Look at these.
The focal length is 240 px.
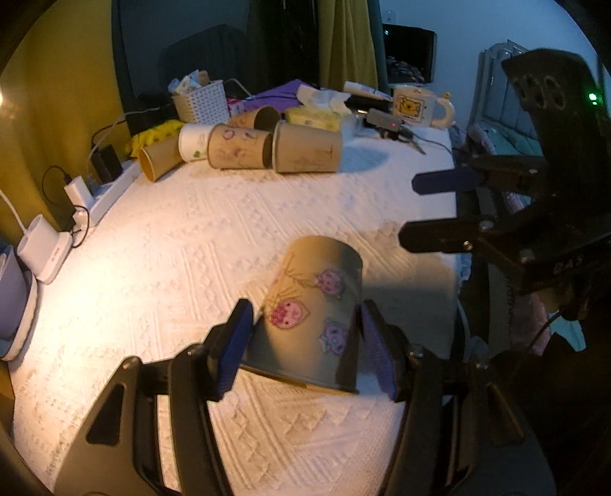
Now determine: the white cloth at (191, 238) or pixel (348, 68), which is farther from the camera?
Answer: Pixel (348, 68)
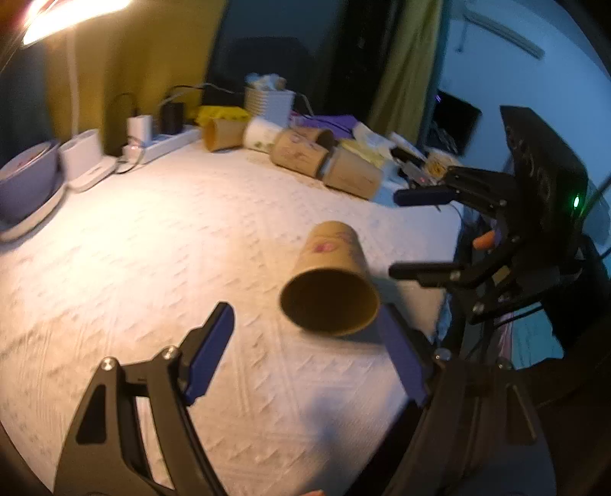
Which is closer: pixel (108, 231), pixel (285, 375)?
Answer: Pixel (285, 375)
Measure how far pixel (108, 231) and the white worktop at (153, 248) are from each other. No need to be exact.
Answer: ~76 mm
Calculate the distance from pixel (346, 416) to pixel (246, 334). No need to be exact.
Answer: ~99 mm
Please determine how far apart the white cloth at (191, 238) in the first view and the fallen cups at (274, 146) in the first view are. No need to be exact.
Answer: ~145 mm
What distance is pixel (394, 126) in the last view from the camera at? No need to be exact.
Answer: ~1046 mm
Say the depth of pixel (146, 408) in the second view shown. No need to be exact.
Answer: ~101 mm
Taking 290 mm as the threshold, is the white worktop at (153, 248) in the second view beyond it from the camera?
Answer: No
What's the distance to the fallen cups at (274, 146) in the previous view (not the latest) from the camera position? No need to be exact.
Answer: ~262 mm
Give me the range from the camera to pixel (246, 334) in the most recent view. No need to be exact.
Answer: ~169 mm
